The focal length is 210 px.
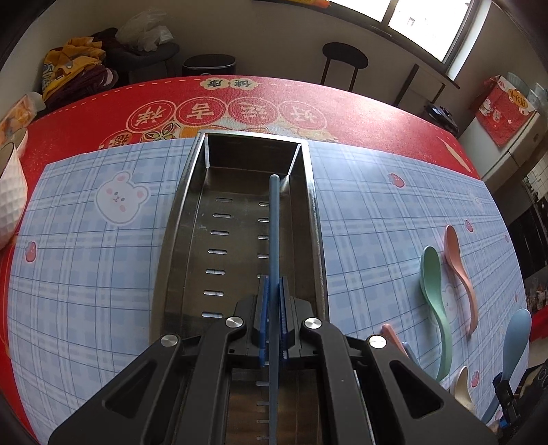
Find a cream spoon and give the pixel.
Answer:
(462, 387)

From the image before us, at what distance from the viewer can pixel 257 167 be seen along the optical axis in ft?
0.638

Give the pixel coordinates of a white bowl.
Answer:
(10, 199)

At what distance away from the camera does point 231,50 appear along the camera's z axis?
72.5 cm

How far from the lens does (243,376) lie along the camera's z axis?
0.114 metres

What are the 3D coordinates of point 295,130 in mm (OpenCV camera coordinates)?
(29, -124, 248)

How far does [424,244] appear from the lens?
0.652 feet

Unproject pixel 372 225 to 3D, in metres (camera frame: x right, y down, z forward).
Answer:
(0.101, -0.003, 0.196)

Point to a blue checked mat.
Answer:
(86,240)

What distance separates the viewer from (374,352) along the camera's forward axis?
2.34 inches

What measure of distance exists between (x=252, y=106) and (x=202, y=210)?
18.4cm

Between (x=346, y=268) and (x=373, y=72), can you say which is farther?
(x=373, y=72)

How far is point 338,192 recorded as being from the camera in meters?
0.207

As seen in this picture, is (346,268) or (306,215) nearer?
(306,215)

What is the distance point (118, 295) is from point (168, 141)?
0.168m

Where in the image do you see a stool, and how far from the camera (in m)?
(345, 54), 0.729 m

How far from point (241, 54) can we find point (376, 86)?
2.700 feet

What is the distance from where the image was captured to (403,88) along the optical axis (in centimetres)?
95.5

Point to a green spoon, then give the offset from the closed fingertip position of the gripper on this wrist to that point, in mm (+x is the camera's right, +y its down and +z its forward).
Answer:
(433,294), offset (160, 32, 25)

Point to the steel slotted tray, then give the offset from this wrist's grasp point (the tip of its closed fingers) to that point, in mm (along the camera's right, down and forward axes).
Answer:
(178, 219), offset (-57, -40, -11)

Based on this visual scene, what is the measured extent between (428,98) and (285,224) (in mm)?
1678

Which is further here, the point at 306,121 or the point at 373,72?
the point at 373,72

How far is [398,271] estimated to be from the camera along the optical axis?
17.5 centimetres
